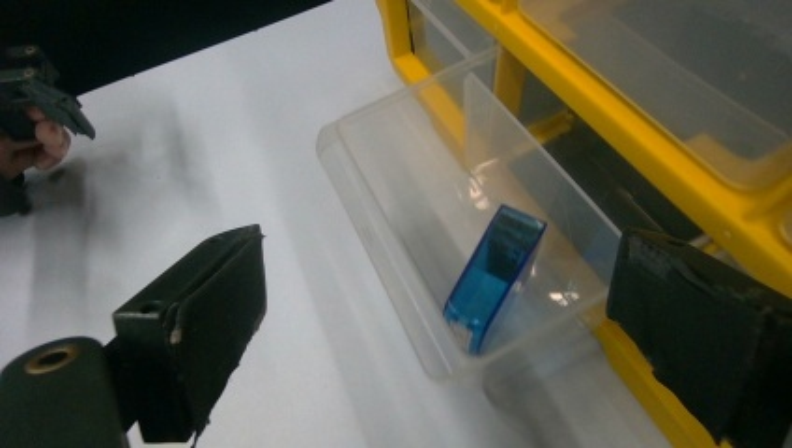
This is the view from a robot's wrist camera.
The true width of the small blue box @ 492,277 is 2.0 centimeters.
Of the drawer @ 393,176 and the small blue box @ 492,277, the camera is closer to the small blue box.
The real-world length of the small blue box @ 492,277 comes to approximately 5.6 centimeters.
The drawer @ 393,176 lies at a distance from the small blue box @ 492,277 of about 14.2 centimeters.
